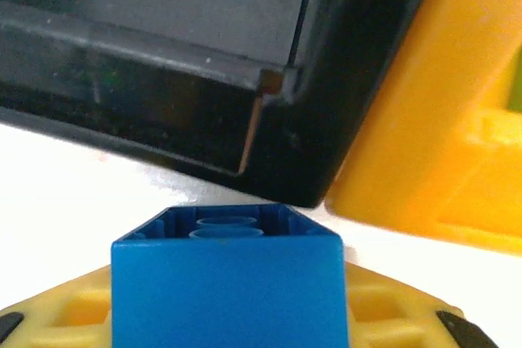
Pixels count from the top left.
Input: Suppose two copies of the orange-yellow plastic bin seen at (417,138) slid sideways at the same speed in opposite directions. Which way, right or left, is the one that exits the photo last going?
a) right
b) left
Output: b)
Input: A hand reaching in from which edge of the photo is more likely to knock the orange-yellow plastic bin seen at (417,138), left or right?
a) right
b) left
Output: a)
